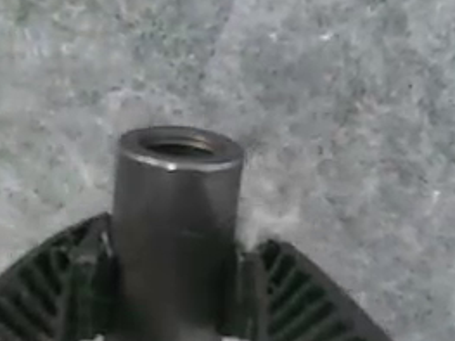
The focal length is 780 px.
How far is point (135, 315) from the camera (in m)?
0.121
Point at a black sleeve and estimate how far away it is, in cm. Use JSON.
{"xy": [177, 218], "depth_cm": 11.6}
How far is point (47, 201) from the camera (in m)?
0.140
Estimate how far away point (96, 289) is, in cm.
11.6
